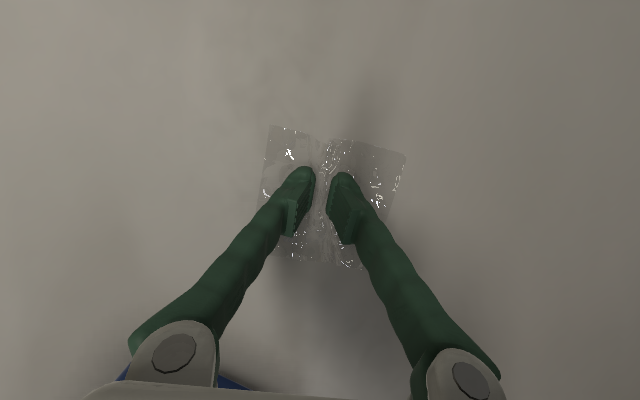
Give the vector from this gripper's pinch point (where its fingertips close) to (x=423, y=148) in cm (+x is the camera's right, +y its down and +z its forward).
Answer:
(7.2, -2.9, 0.3)

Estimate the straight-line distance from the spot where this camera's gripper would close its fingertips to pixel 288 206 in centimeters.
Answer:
4.4

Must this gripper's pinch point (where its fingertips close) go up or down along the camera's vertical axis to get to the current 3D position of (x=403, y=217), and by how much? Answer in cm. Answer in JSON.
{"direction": "down", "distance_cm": 2.0}

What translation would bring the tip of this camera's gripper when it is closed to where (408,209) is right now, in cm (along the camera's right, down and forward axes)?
(6.4, 1.4, 1.2)

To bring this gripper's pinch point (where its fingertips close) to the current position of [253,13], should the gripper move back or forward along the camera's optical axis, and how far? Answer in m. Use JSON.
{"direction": "back", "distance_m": 0.020}

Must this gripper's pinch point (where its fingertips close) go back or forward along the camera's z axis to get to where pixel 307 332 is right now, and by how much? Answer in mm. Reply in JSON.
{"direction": "forward", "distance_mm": 30}

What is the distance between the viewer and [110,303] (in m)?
0.192

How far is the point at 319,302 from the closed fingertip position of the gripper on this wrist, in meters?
0.090

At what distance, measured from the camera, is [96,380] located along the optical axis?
0.206 m

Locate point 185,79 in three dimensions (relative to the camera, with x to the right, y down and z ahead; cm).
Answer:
(-8.5, -7.6, 16.3)

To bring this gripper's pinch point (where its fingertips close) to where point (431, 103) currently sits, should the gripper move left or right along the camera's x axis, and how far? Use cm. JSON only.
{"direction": "right", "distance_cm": 7.5}

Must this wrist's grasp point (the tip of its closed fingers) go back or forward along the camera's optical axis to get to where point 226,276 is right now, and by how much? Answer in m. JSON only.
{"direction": "back", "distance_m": 0.089}

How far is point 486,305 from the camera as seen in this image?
0.209m

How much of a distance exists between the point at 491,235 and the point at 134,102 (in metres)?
0.267

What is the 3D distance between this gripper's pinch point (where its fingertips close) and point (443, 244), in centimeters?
10.4

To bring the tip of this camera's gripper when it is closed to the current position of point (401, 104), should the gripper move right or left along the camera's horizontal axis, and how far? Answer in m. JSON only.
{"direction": "right", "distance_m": 0.054}

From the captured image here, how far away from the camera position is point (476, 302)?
0.684 ft

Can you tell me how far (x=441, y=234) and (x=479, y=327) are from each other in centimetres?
9.2

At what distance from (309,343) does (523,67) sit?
25.3 cm

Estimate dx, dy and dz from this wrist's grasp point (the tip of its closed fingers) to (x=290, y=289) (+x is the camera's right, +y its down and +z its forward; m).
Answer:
(-0.023, 0.075, 0.021)
